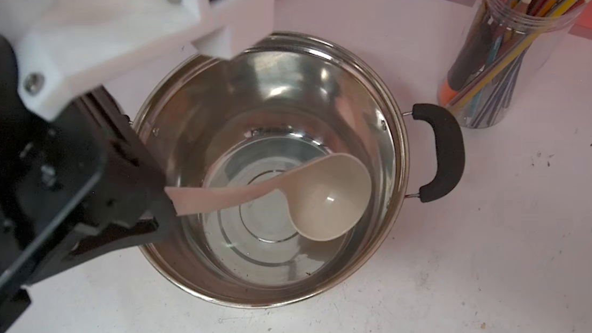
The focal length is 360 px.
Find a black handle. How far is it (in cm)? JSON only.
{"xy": [443, 151], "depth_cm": 30.5}
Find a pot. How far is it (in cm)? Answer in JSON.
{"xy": [339, 78], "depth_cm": 36.6}
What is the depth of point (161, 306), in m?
0.417
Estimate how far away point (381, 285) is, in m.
0.396
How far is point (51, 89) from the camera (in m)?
0.096
